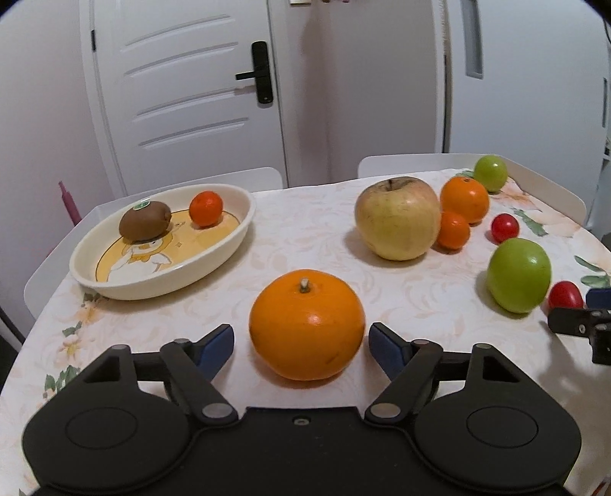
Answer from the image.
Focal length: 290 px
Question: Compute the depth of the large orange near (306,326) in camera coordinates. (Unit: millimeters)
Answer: Maybe 120 millimeters.

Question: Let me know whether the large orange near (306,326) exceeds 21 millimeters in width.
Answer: Yes.

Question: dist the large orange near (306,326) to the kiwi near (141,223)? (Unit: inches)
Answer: About 9.0 inches, straight-line.

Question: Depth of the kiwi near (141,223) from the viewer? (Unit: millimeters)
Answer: Roughly 260 millimeters from the viewpoint.

